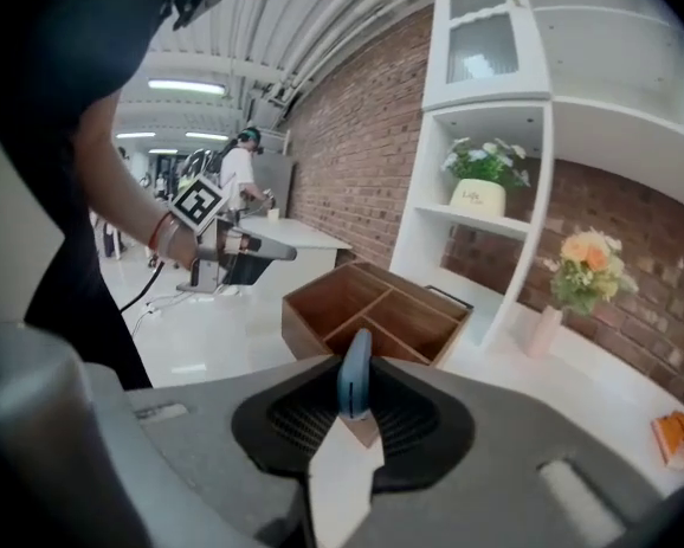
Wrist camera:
Prompt: Tell me the distance between the camera and the spot at (320, 279). Answer in cm.
Response: 26.4

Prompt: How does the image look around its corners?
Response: The corners are dark, with the curved distortion of a wide-angle lens.

Prompt: How far back from the spot at (413, 395) is the spot at (292, 275) along the optical axis, in cm?
Response: 93.4

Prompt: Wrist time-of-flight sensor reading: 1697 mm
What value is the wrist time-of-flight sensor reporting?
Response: The wrist time-of-flight sensor is reporting 1697 mm.

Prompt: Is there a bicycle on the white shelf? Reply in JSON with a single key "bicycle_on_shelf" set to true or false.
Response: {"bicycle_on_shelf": false}

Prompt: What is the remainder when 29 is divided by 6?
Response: The remainder is 5

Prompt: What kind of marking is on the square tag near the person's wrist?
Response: A black-and-white blocky code pattern

Prompt: How far away does the box located at (375, 313) sit from the point where this was shot, in cm?
Response: 21.7

